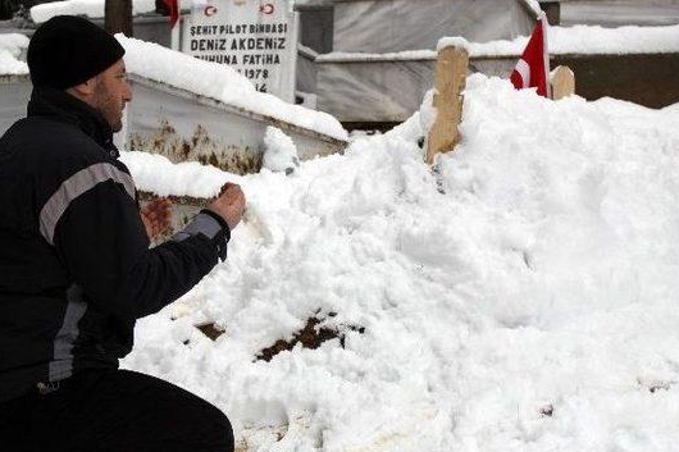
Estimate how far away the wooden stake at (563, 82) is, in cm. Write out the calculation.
Endpoints: (561, 65), (561, 98)
True size ≈ 22.4 cm
Apparent size = 98 − 65 = 33 px
Focal length ≈ 870 px
Depth = focal length × true size ÷ apparent size = 870 × 22.4 ÷ 33 = 590.5 cm
